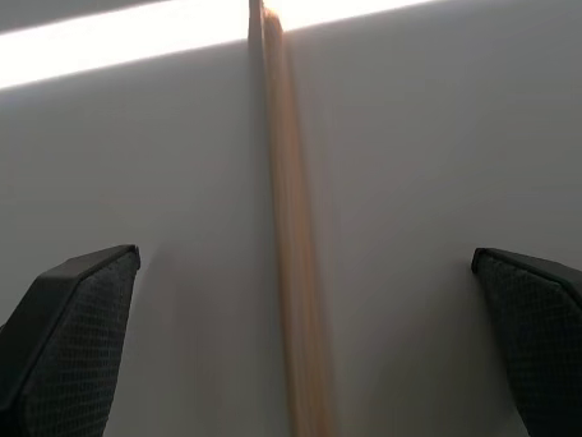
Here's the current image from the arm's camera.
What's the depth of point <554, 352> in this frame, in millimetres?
77 mm
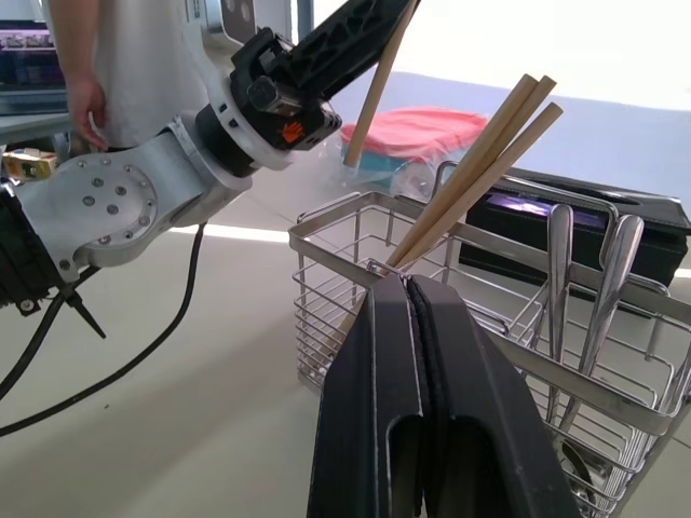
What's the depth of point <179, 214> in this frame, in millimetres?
240 mm
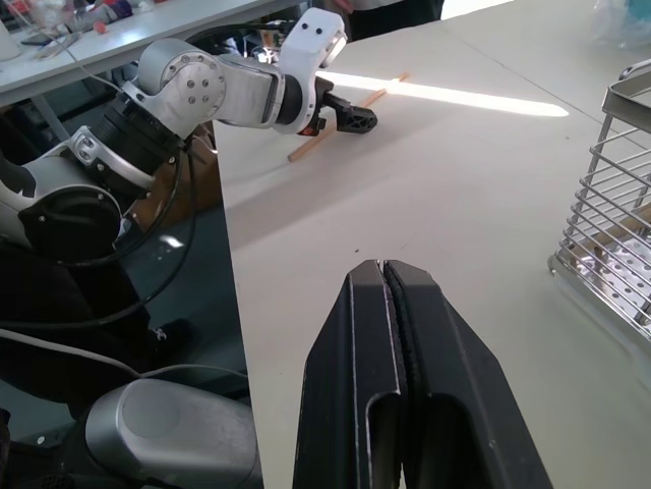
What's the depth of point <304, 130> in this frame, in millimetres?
433 mm
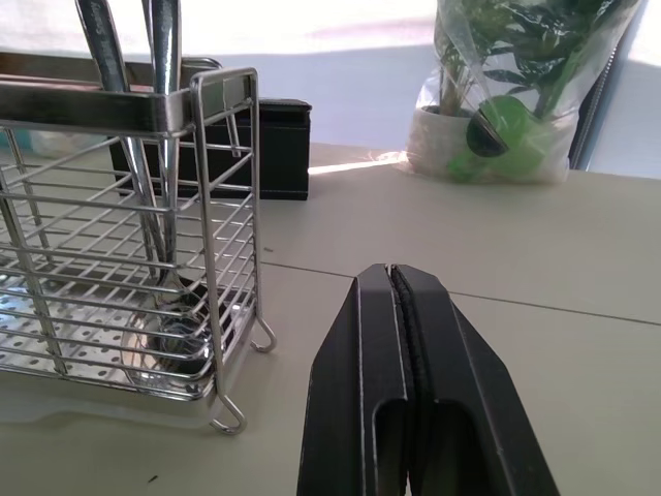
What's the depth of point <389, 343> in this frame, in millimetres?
66 mm
